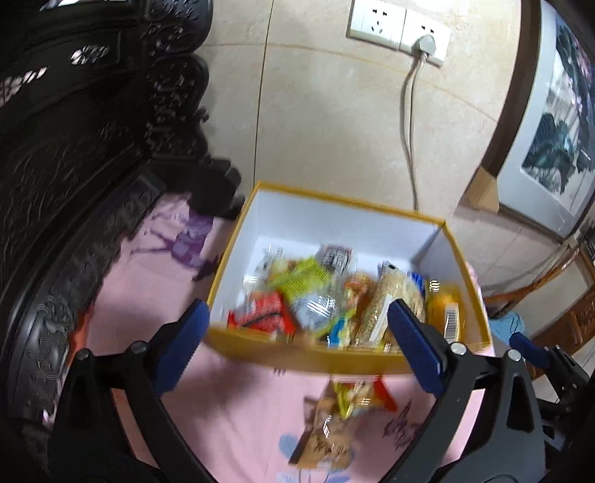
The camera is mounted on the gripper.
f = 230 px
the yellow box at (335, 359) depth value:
0.19 m.
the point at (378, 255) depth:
0.41 m.
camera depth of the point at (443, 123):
0.32 m.
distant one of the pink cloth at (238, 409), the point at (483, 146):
The point at (483, 146).
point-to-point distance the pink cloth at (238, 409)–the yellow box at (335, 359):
0.14 m.
